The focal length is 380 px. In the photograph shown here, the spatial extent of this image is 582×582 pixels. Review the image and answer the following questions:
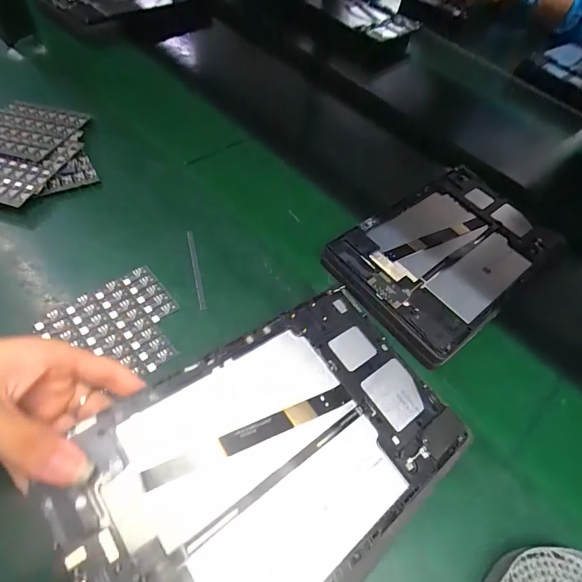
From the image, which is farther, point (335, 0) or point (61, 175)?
point (335, 0)

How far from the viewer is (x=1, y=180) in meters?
0.378

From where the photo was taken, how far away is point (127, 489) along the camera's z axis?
20.5 cm

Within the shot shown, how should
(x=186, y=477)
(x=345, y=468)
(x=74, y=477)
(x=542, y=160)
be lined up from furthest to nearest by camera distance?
(x=542, y=160) > (x=345, y=468) > (x=186, y=477) > (x=74, y=477)

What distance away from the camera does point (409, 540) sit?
0.257m

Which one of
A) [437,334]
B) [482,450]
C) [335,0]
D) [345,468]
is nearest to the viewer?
[345,468]

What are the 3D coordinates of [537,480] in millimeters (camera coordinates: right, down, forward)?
(193, 148, 296)

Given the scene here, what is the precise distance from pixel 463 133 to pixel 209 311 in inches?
32.82

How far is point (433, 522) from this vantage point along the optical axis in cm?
26.4

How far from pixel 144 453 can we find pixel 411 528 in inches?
7.32

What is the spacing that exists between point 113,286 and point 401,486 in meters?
0.279

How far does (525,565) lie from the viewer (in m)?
0.249

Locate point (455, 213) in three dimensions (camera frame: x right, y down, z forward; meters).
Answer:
(0.186, -0.088, 0.429)

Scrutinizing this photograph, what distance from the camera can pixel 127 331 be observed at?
315 millimetres

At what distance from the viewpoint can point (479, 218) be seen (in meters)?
0.433

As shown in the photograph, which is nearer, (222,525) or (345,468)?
(222,525)

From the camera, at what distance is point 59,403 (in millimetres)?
244

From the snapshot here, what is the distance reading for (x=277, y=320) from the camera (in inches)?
11.30

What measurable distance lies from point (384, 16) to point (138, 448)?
2.743 ft

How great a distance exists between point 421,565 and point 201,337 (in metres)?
0.227

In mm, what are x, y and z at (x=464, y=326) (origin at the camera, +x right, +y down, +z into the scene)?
(156, 32, 340)

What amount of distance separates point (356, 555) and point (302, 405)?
8.9 centimetres

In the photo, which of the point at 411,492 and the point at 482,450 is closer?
the point at 411,492
